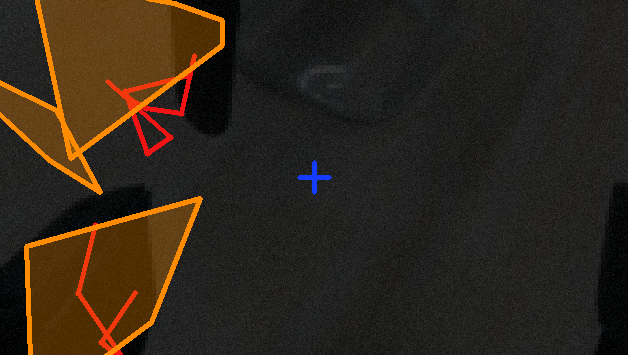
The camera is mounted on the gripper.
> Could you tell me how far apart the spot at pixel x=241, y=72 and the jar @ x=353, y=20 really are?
0.046 m.
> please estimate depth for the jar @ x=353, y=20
0.209 m.
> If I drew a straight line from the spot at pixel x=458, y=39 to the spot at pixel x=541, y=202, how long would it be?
0.067 m.
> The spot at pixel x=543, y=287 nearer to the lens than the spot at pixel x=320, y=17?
Yes.
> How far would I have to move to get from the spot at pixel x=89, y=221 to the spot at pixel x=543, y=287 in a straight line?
0.119 m.
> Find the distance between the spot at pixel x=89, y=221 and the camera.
0.085 m.
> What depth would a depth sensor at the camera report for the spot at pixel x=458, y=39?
0.206 m.
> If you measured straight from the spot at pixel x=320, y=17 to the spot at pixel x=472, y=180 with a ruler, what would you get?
0.079 m.
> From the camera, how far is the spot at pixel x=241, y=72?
0.192 m.
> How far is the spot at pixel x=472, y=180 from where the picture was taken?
0.174 m.
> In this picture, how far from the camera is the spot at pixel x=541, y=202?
0.171 m.
